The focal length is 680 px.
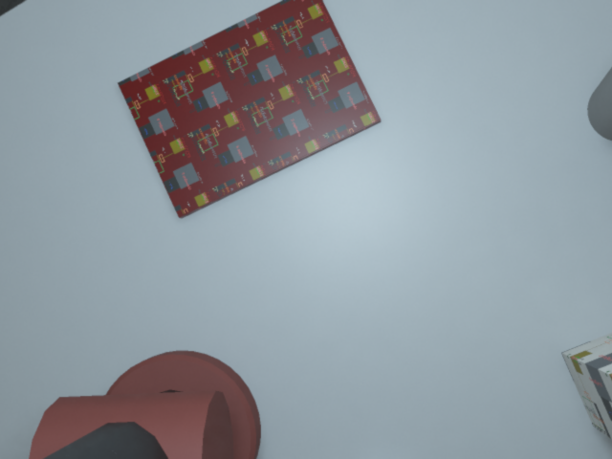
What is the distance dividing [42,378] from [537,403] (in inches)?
17.30

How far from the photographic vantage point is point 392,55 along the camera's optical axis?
602mm

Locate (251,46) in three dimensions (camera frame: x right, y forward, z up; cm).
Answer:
(-4.9, 60.2, 16.3)

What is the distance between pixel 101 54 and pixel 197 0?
0.10 meters

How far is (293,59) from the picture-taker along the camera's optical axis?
23.55 inches

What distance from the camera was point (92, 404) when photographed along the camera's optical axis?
47.1 cm

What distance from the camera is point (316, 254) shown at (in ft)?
1.96

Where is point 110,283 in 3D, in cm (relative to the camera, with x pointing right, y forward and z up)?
(-17.8, 61.3, -4.9)

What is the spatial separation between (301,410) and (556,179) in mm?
299

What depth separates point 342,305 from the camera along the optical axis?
1.950ft

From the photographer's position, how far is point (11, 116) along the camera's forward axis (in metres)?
0.63

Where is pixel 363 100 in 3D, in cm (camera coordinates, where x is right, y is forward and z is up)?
(5.1, 59.1, 11.3)

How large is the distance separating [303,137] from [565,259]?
9.82 inches

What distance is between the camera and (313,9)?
59.9 cm

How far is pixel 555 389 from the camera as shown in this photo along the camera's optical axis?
1.889 feet

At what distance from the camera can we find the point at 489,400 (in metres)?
0.58
